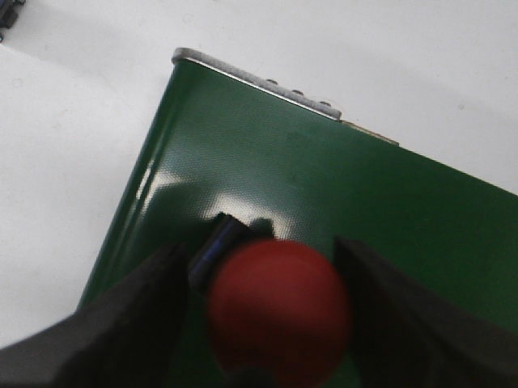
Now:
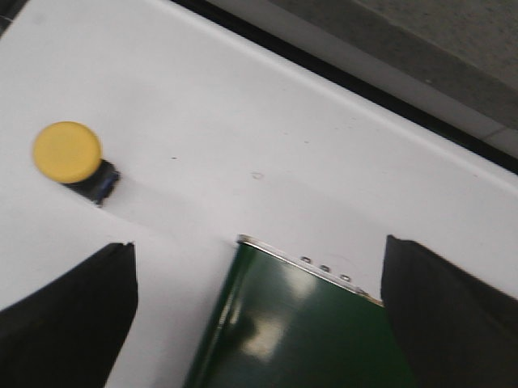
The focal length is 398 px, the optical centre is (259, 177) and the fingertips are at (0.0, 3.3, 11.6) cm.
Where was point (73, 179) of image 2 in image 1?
out of view
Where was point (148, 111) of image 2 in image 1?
out of view
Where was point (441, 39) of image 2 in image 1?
out of view
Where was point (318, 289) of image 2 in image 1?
[284, 115]
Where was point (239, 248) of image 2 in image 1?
[177, 68]
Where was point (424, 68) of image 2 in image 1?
out of view
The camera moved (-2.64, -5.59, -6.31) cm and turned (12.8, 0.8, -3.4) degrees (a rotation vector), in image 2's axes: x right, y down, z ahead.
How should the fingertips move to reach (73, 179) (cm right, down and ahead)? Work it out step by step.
Match in image 1: out of view, so can't triangulate
Estimated depth ≈ 23.8 cm
Right of the camera = (x − centre x) × depth ÷ focal length = (73 − 259) × 23.8 ÷ 398 = -11.1 cm
Down from the camera = (y − centre y) × depth ÷ focal length = (179 − 177) × 23.8 ÷ 398 = 0.1 cm
Offset = (right, down, depth) − fingertips = (-11.1, 0.1, 23.8) − (0.0, 3.3, 11.6) = (-11.1, -3.2, 12.2) cm
Would closing now pinch that exact spot? no
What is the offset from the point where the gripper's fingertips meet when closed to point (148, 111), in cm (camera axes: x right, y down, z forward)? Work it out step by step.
Match in image 1: out of view, so can't triangulate
Estimated depth ≈ 33.0 cm
Right of the camera = (x − centre x) × depth ÷ focal length = (148 − 259) × 33.0 ÷ 398 = -9.2 cm
Down from the camera = (y − centre y) × depth ÷ focal length = (111 − 177) × 33.0 ÷ 398 = -5.5 cm
Offset = (right, down, depth) − fingertips = (-9.2, -5.5, 33.0) − (0.0, 3.3, 11.6) = (-9.2, -8.8, 21.4) cm
Would closing now pinch that exact spot? no
